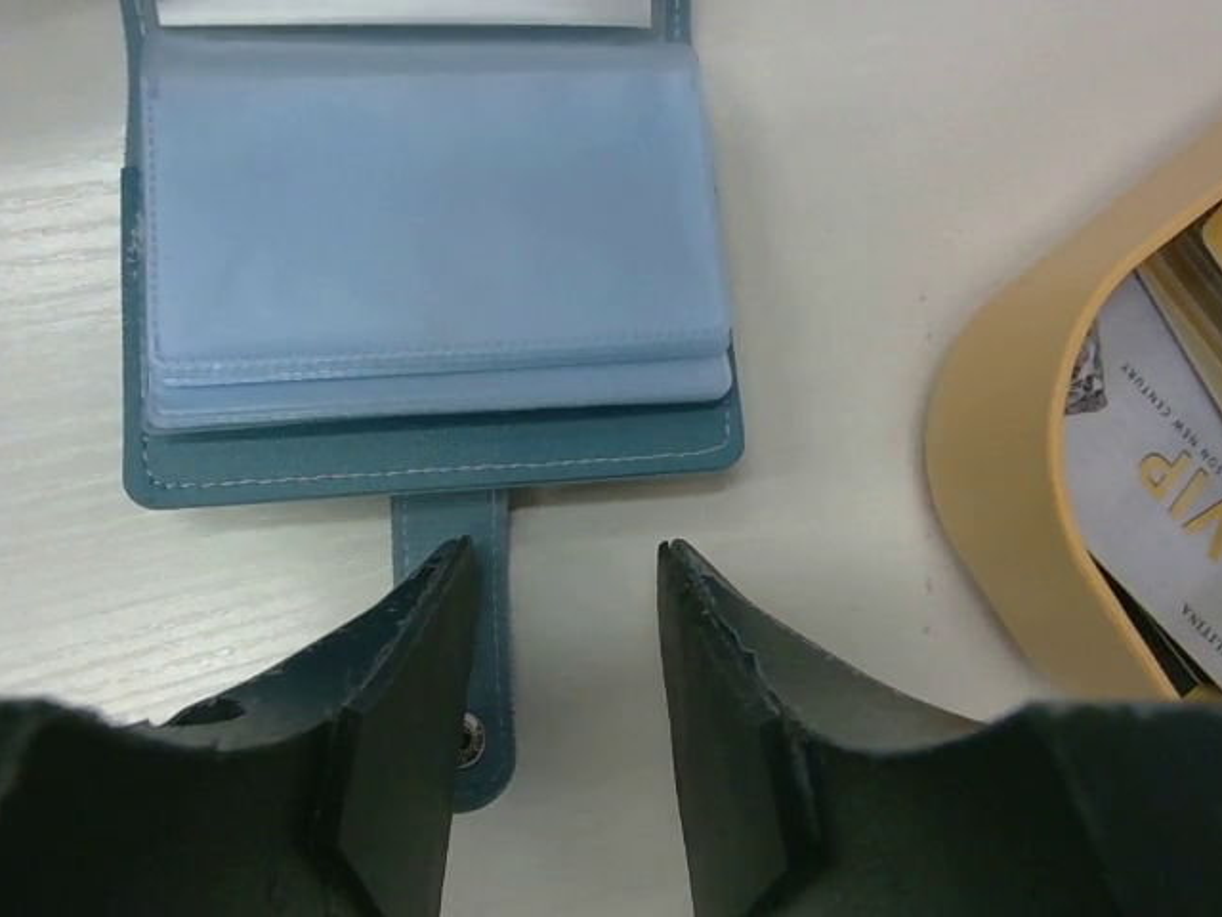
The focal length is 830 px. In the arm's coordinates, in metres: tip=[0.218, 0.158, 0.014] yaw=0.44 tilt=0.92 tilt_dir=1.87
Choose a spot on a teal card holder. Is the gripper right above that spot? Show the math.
Teal card holder: pixel (443, 459)
Going straight down, the gripper lands at: (556, 550)
Error right in the picture ≈ -0.021 m
Error up in the picture ≈ 0.017 m
Picture right, in the arm's axes = (cos(yaw), sin(yaw)) = (cos(0.44), sin(0.44)) = (0.905, 0.426)
Picture up, in the arm's axes = (-sin(yaw), cos(yaw)) = (-0.426, 0.905)
Move = error right · picture right + error up · picture up = -0.021 · (0.905, 0.426) + 0.017 · (-0.426, 0.905) = (-0.026, 0.006) m
Target = tip + move = (0.218, 0.158) + (-0.026, 0.006) = (0.192, 0.164) m
Length of the move = √((-0.026)² + 0.006²) = 0.027 m
Lined up (within 0.02 m)? 0.027 ≥ 0.02, so no
